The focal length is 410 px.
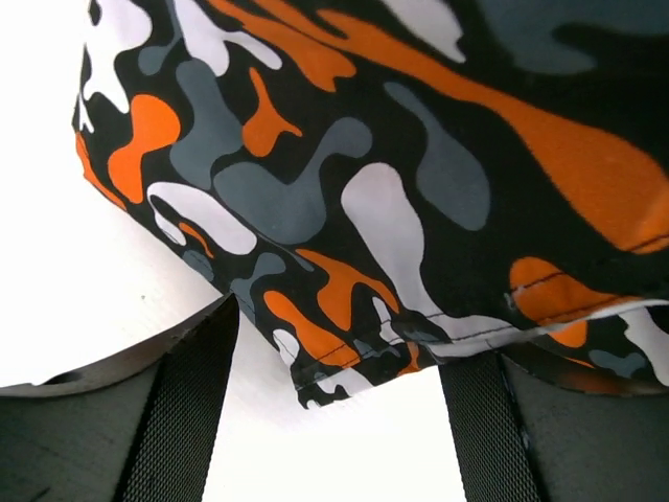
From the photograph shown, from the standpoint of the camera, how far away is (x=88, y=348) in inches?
8.36

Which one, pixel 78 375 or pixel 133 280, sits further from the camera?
pixel 133 280

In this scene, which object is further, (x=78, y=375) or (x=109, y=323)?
(x=109, y=323)

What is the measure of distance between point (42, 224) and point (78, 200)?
2.3cm

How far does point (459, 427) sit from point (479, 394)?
22 mm

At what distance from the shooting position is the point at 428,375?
208 millimetres

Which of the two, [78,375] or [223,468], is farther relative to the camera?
[223,468]

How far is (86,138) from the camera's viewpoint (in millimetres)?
177

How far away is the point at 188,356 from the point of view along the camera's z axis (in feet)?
0.333

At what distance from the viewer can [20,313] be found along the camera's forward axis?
0.695ft

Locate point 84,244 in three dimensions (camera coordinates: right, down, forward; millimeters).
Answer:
(-129, -5, 209)

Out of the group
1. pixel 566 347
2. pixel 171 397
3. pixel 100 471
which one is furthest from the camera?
pixel 566 347

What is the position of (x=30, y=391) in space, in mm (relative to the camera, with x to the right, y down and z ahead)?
(-49, 22, 66)

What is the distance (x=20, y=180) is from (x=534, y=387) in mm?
247

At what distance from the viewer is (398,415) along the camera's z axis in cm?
20.9

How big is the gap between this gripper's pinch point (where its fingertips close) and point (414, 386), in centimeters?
8.8

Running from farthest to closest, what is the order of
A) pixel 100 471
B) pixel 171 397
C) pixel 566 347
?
pixel 566 347, pixel 171 397, pixel 100 471

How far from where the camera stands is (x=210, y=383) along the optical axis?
0.387 ft

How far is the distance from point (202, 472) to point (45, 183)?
0.176 m

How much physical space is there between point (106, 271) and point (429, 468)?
19.6cm

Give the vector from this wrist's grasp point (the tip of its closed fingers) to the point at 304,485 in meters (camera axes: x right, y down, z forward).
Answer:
(-0.014, 0.104, 0.064)

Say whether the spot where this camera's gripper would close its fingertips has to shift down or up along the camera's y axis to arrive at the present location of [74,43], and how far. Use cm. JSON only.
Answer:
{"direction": "up", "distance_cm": 12.4}

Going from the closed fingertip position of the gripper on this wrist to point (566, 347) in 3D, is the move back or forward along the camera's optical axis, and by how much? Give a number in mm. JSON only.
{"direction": "forward", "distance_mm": 36}

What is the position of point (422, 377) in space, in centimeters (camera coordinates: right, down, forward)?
(4.5, 6.3, 20.8)

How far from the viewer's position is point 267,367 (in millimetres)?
210

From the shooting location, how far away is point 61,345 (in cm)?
21.3

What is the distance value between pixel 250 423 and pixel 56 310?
0.384ft
